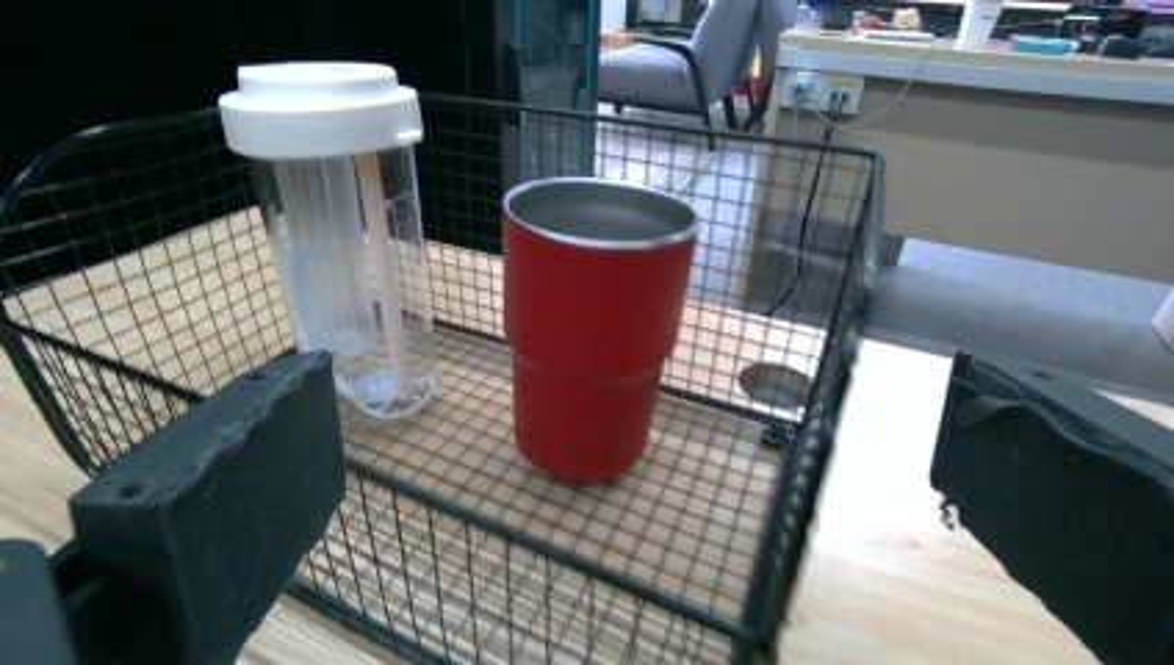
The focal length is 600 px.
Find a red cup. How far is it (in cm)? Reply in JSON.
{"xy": [596, 333], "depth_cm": 24.1}
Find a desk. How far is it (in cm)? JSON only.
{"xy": [995, 126], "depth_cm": 128.4}
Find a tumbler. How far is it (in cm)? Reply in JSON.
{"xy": [339, 236], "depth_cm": 27.2}
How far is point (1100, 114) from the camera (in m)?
1.211
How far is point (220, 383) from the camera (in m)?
0.376
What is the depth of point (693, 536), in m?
0.282
